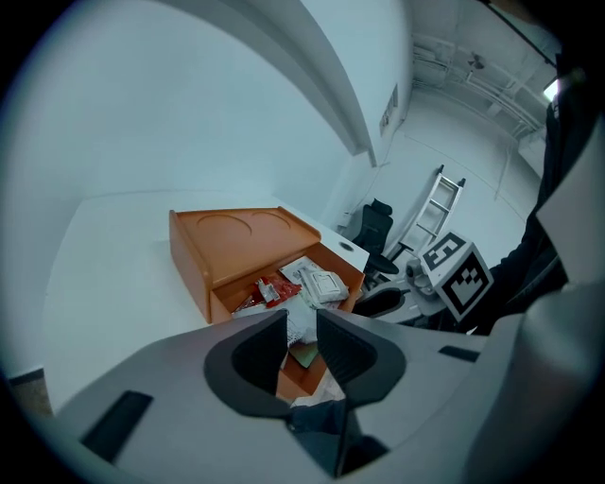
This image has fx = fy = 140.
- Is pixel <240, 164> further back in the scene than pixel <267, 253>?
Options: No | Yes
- Yes
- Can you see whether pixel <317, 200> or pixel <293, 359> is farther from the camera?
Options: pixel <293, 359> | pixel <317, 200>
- pixel <317, 200>
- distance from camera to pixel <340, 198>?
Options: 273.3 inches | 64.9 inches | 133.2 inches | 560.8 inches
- 64.9 inches
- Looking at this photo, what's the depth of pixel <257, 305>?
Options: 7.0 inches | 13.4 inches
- 7.0 inches
